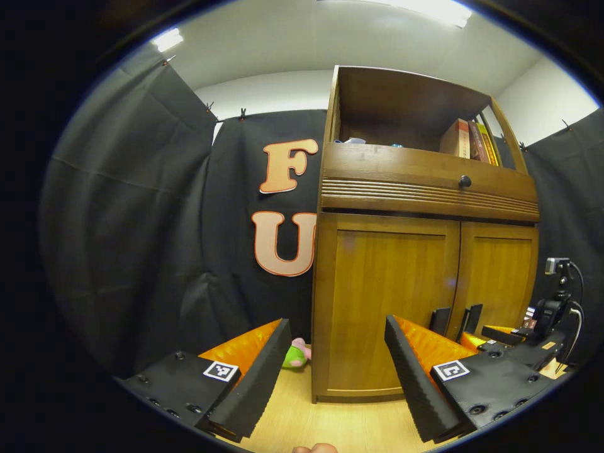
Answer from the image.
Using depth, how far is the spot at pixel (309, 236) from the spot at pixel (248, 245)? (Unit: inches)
11.9 inches
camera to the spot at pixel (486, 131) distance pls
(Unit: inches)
The depth is 16.2 inches.
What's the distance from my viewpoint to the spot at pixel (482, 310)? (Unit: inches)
10.2 inches.
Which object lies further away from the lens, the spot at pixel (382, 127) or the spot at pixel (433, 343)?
The more distant is the spot at pixel (382, 127).
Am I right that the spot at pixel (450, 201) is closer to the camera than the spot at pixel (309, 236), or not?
Yes
